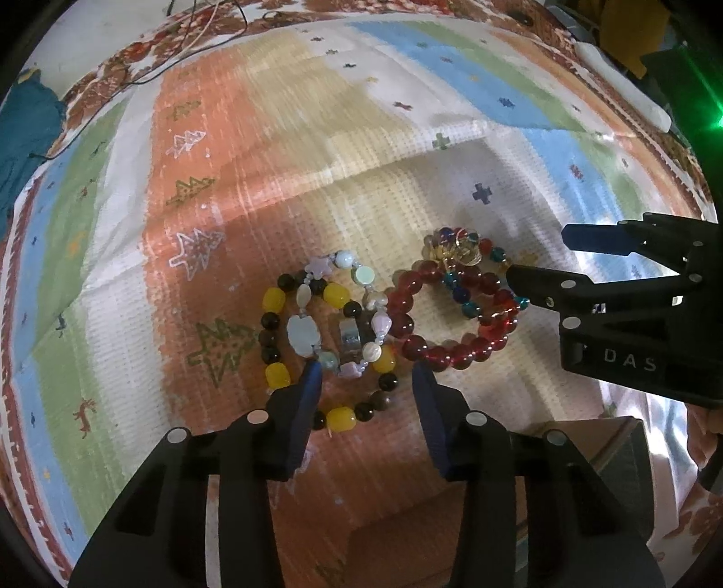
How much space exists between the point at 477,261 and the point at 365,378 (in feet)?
0.31

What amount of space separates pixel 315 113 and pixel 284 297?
16.5 cm

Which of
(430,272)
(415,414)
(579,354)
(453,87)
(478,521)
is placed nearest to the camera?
(478,521)

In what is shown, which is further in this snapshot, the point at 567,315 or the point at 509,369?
the point at 509,369

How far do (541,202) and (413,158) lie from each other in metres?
0.10

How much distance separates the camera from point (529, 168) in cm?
18.5

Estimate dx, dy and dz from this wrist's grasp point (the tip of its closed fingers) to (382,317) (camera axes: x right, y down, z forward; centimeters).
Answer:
(0.8, -2.5, 0.7)

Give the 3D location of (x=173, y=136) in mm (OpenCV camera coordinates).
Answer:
(-187, -157, 186)

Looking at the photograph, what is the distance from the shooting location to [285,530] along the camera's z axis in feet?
0.33

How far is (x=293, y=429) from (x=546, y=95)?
1.583ft

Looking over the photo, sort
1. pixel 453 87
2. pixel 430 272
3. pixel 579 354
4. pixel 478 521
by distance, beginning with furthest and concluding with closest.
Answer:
pixel 453 87, pixel 430 272, pixel 579 354, pixel 478 521

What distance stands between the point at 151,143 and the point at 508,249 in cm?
33.3

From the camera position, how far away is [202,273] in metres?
0.14

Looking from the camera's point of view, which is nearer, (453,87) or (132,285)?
(132,285)

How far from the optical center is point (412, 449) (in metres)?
0.12

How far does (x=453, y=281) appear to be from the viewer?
0.14 m

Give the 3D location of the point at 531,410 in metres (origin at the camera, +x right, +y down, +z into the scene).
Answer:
(0.097, 0.065, 0.133)

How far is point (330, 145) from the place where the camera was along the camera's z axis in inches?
7.12

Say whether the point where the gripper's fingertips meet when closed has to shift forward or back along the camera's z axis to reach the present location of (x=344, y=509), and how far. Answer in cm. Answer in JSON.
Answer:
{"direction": "back", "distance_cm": 1.9}

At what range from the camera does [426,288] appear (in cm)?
15.3

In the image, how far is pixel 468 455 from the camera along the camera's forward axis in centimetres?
6.4

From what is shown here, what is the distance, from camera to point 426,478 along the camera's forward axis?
0.12 m

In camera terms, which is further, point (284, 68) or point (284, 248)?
point (284, 68)

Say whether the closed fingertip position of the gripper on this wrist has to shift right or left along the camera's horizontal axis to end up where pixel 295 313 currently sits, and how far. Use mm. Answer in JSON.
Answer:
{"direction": "left", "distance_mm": 37}

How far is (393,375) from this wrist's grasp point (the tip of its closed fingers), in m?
0.01

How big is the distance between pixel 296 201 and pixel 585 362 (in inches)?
6.80

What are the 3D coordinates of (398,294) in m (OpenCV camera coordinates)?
(0.017, -0.002, 0.149)
